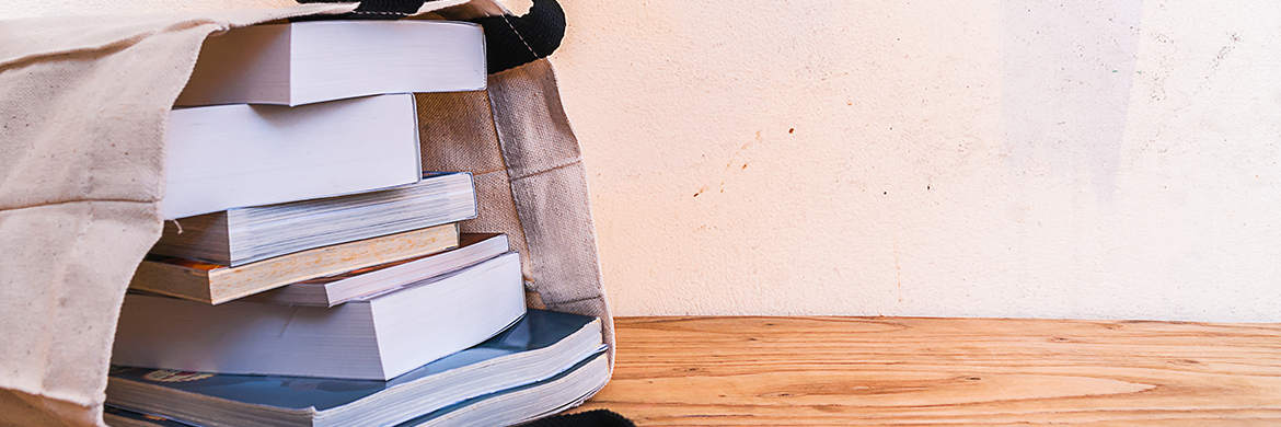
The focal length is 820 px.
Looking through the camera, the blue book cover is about 425 mm away.
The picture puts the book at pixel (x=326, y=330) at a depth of 441 mm.
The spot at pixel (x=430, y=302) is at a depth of 473 mm.
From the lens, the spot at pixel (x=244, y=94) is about 419 mm away.
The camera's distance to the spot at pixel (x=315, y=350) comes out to 445 mm.
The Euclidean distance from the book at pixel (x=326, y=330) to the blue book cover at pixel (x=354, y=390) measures 39 mm.
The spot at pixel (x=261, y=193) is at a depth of 417 mm.
